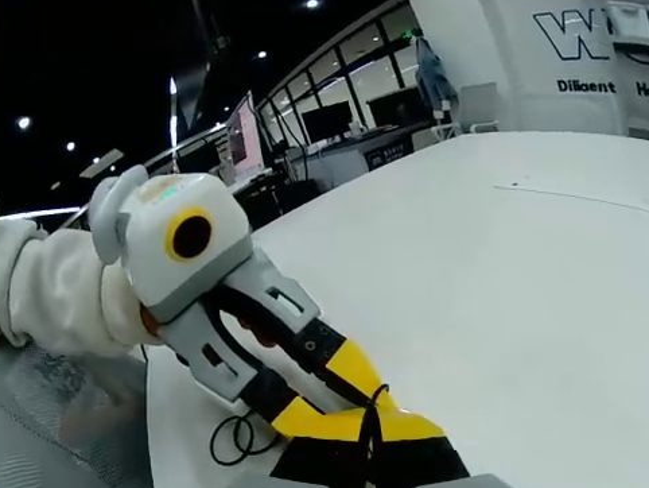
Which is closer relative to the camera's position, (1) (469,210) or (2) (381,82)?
(1) (469,210)

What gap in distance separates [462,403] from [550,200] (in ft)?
1.055

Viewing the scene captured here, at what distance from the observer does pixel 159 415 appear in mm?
216

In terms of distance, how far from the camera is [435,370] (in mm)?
163

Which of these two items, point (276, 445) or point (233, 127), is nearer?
point (276, 445)

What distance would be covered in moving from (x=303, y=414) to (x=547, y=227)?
307 mm

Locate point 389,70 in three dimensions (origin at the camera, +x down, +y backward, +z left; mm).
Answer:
(-2427, -3360, -808)

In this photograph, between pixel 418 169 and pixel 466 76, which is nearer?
pixel 418 169

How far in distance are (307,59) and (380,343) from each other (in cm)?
501.1

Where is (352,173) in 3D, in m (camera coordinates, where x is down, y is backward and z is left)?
(-0.589, -2.311, -0.218)

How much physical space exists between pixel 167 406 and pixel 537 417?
31.5 centimetres

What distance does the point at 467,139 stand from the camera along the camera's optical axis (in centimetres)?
87.6

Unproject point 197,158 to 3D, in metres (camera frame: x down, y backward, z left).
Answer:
(-1.151, -3.404, 1.698)

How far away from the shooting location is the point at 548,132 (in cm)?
67.1

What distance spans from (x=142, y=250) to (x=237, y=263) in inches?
2.59

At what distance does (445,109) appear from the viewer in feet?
6.986

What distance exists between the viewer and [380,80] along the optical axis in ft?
11.659

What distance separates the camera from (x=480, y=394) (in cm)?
13.1

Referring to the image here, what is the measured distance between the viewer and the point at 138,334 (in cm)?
17.5

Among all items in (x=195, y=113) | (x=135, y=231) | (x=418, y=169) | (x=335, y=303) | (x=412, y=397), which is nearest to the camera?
(x=135, y=231)

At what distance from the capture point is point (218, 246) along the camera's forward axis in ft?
0.491

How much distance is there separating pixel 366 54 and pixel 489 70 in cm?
228.6

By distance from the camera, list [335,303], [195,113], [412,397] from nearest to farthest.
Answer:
[412,397] → [335,303] → [195,113]
